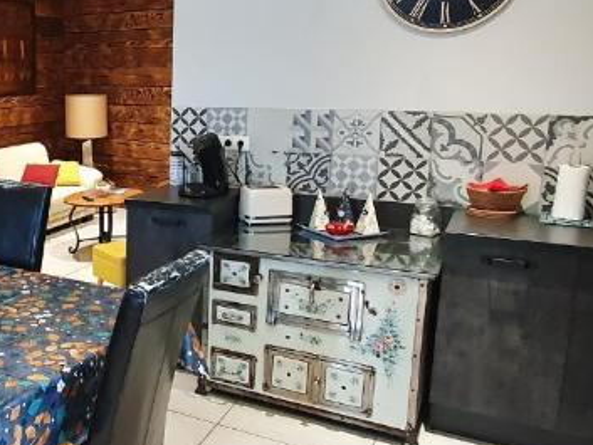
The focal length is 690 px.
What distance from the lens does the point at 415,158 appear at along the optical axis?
331cm

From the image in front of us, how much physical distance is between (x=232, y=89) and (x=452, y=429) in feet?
5.69

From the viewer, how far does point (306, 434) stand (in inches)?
114

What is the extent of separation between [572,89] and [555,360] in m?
1.07

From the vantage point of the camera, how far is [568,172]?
122 inches

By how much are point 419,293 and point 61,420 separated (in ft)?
5.18

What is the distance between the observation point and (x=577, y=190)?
10.2 feet

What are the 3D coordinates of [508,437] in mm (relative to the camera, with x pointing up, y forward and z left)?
(-804, 3002, -728)

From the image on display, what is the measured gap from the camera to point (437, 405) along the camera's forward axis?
300 cm

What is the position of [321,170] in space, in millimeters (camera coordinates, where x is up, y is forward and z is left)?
(244, 3393, -83)

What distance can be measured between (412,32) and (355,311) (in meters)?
1.24

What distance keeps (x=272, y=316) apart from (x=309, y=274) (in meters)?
0.24

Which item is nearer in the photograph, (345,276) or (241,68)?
(345,276)

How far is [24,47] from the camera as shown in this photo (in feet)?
20.5

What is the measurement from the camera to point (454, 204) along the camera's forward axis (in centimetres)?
333

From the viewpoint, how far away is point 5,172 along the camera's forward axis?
18.7ft

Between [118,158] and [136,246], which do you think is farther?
[118,158]

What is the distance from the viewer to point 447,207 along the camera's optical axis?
3317 mm

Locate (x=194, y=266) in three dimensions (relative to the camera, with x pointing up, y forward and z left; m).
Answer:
(-0.10, 1.65, 0.25)

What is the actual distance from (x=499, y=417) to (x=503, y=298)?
18.5 inches

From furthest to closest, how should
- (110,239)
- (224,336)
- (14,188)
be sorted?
(110,239) → (224,336) → (14,188)

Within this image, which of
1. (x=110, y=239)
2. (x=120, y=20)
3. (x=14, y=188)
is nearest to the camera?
(x=14, y=188)

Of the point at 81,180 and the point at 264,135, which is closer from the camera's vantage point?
the point at 264,135
